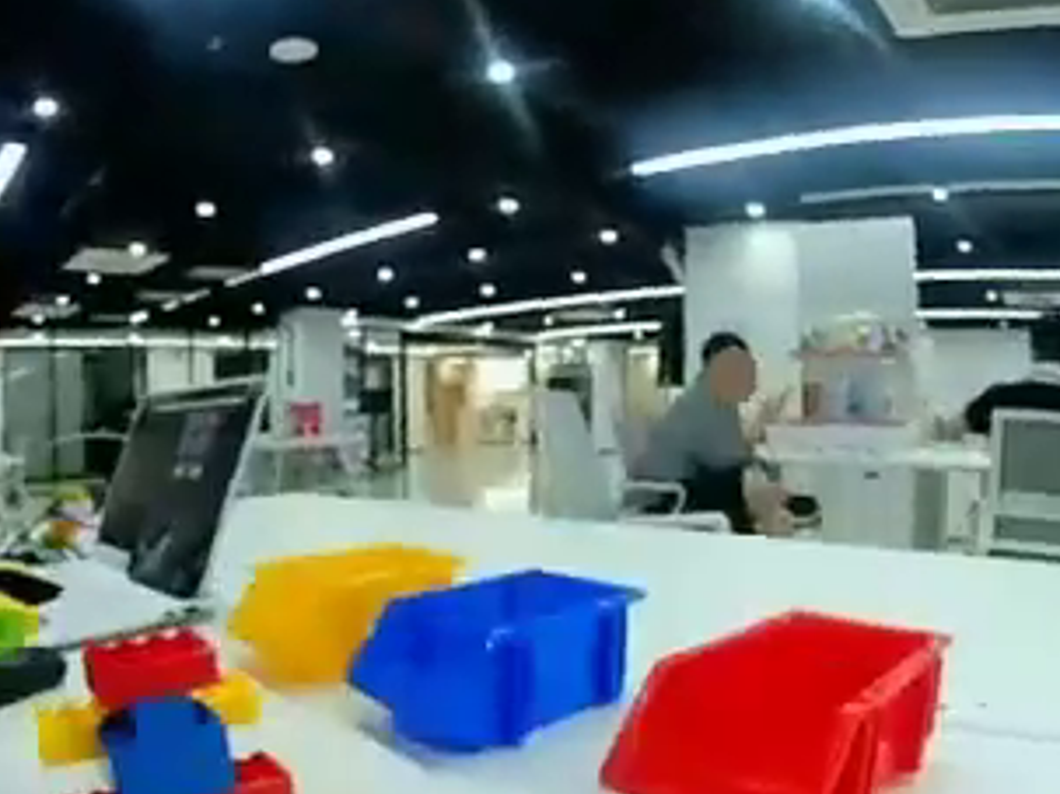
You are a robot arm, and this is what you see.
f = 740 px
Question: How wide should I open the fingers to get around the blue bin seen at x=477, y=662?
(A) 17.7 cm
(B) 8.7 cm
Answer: (A) 17.7 cm

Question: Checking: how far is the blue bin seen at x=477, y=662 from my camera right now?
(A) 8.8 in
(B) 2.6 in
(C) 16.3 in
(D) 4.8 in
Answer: (C) 16.3 in

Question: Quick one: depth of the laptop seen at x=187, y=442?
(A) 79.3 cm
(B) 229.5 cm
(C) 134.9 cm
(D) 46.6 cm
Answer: (A) 79.3 cm

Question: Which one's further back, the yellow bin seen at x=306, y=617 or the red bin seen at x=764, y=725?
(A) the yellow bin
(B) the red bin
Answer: (A) the yellow bin

